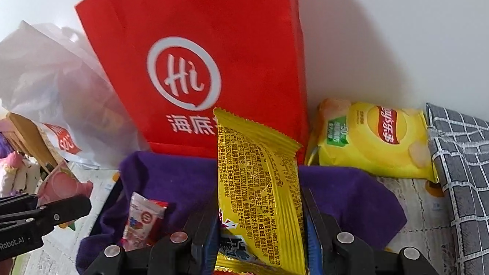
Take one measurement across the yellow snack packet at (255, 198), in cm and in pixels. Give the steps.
Physical size ≈ 3.6 cm
Endpoints: (218, 199), (301, 198)
Size in the image = √((301 − 218)² + (199 − 198)²) = 83 px
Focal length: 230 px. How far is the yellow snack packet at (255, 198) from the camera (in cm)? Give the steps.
Distance from the camera = focal length × physical size / size in the image = 230 × 3.6 / 83 = 10.0 cm
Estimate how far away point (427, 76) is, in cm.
27.3
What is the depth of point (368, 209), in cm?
21.2
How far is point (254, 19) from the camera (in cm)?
15.1
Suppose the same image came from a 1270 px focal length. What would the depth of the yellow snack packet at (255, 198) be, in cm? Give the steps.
Distance from the camera = focal length × physical size / size in the image = 1270 × 3.6 / 83 = 55.1 cm
